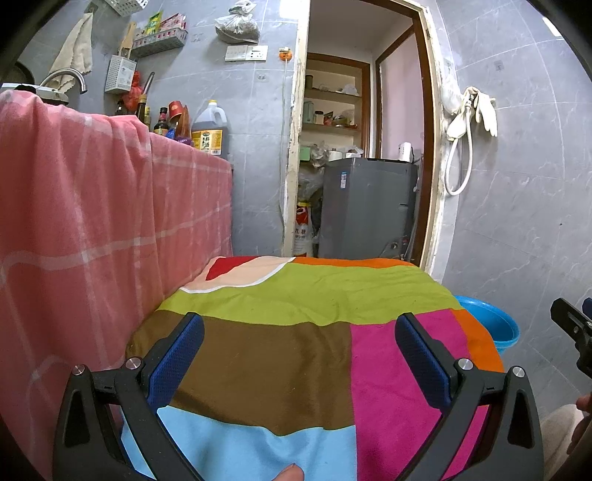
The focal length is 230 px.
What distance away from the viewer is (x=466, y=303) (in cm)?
53.6

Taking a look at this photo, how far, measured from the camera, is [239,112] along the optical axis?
2.424 feet

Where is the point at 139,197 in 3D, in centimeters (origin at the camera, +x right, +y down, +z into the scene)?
(-17.4, -5.8, 20.2)

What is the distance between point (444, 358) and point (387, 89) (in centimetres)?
224.2

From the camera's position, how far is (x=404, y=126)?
1.399m

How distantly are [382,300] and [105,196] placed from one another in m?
0.396

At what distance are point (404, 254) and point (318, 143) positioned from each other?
1396mm

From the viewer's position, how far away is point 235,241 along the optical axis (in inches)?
34.68

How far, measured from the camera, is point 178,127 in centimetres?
59.2

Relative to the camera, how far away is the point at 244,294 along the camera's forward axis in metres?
0.327

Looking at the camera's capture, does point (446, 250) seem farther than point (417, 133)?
No

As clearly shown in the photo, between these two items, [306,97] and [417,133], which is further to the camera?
[306,97]

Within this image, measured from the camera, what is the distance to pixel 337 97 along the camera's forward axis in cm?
189.1

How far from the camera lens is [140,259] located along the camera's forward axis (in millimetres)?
219

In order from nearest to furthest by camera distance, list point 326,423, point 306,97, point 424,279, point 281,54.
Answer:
1. point 326,423
2. point 424,279
3. point 281,54
4. point 306,97

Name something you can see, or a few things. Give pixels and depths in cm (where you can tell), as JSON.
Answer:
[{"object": "tap", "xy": [82, 85]}, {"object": "open doorway", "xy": [362, 148], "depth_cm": 199.5}, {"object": "grey appliance", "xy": [365, 207], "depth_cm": 129.0}, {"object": "pink checked cloth", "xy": [92, 230]}]

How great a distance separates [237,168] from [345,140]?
1675 millimetres

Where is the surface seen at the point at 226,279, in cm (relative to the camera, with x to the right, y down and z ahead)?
(-12.0, 5.2, 37.3)
